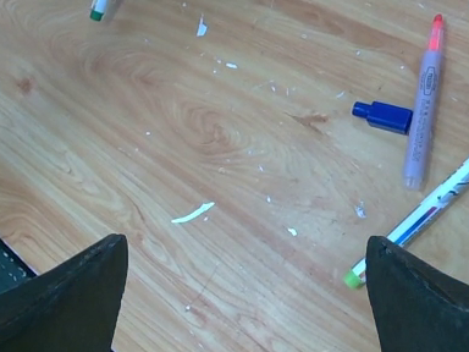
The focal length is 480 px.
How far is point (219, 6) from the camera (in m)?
0.348
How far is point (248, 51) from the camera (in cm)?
33.0
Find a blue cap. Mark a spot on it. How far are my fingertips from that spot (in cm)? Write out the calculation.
Where the fingertips would meet: at (228, 245), depth ≈ 14.9 cm
Blue cap: at (381, 115), depth ≈ 27.4 cm
Ahead = object depth - fingertip depth = 27.4 - 14.9 = 12.5 cm
Right of the fingertips ≈ 8.3 cm
Down from the fingertips ≈ -5.8 cm
Straight-line distance = √(ahead² + right² + down²) = √(12.5² + 8.3² + (-5.8)²) = 16.1 cm
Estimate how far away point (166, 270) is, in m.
0.322
